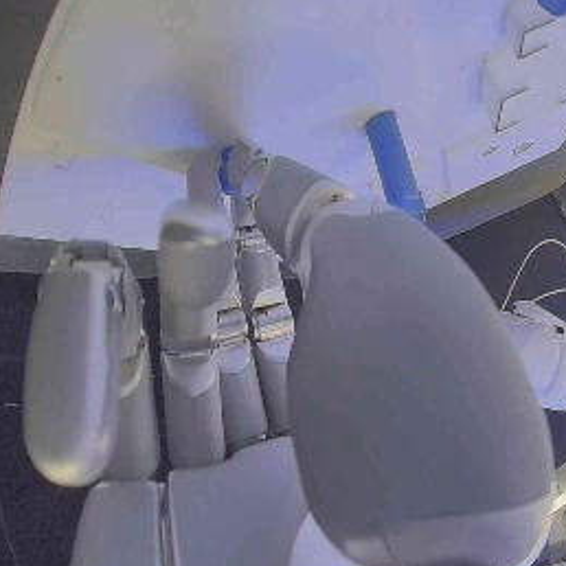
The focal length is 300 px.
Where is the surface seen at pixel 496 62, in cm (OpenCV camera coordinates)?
(10.9, -9.2, 11.1)

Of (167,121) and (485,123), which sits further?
(485,123)

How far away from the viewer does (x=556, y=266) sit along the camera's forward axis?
57.0 centimetres

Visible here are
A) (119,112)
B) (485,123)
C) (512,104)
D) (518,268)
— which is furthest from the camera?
(518,268)

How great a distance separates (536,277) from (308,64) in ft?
2.683

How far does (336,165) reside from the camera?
0.178 metres

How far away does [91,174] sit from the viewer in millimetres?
126

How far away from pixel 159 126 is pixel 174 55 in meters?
0.032

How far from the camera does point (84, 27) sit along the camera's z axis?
6.1 centimetres

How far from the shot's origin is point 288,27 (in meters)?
0.085

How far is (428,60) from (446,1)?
1.17 inches

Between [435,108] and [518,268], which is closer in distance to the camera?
[435,108]

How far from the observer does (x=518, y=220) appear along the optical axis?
61.5 centimetres

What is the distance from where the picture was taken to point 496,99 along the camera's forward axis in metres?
0.123

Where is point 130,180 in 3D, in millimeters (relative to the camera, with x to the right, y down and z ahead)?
(-79, -40, 140)

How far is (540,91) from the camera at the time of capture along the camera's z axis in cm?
11.1

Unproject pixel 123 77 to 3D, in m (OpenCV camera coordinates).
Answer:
(-0.053, -0.052, 0.081)

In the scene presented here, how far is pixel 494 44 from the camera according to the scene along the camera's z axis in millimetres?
104

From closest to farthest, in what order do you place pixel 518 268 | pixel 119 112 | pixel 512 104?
1. pixel 119 112
2. pixel 512 104
3. pixel 518 268

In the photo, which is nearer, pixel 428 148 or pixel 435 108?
pixel 435 108

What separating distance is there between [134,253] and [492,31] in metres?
0.292

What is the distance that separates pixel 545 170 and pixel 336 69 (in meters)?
0.460

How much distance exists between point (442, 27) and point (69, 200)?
0.646ft
